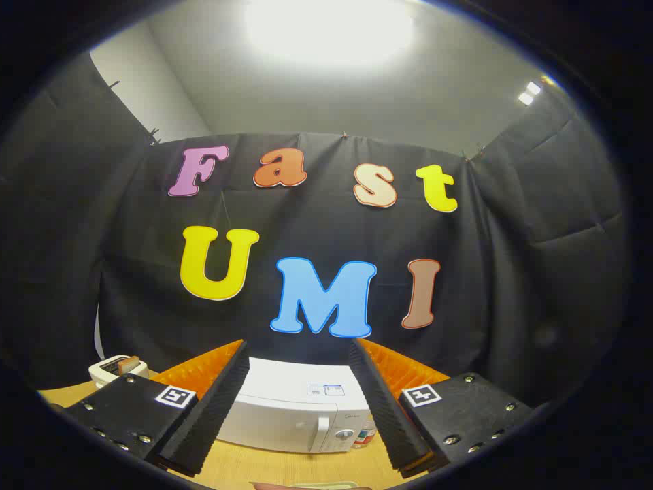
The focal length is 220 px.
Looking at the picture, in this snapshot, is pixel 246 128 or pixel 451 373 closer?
pixel 451 373

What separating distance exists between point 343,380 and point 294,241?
0.54 meters

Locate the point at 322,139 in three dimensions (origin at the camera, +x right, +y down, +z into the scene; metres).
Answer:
(-0.005, -0.585, 0.971)

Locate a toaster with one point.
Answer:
(117, 369)

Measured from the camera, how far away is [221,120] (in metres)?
1.89

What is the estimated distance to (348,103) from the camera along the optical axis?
1710 mm

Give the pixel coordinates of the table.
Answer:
[282,469]

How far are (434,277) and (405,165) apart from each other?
59.0 centimetres

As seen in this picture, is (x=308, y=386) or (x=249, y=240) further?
(x=249, y=240)

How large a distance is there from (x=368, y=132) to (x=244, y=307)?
2.21m

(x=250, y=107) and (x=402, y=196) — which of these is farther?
(x=250, y=107)

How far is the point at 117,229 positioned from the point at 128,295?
372 millimetres

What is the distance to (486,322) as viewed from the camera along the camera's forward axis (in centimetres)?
71.5

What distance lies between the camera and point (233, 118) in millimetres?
1897

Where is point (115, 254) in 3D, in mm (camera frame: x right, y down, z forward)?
(-948, 34, 668)

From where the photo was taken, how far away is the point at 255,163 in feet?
2.94

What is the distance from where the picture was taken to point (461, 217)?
0.85 metres

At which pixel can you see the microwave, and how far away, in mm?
(296, 416), 303 mm

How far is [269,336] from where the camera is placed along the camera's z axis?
0.67m

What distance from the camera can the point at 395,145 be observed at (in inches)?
38.87
